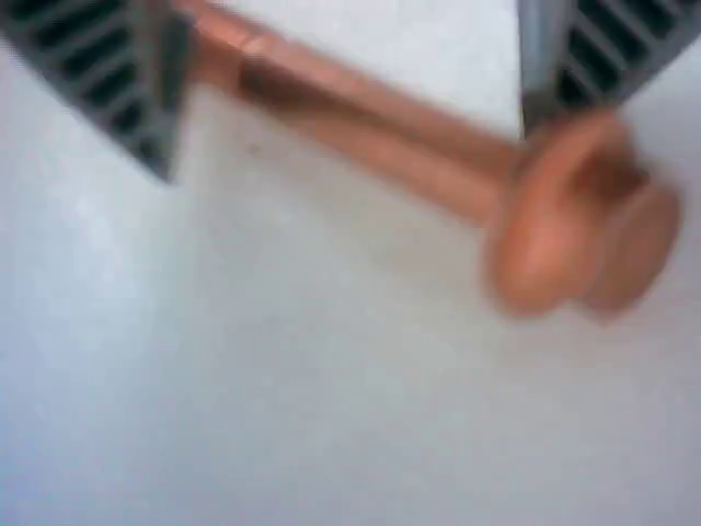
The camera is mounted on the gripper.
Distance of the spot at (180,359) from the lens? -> Roughly 15.2 cm from the viewpoint.
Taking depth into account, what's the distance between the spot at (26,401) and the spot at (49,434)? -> 1.3 cm
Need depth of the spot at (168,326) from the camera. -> The spot at (168,326) sits about 14.8 cm away.
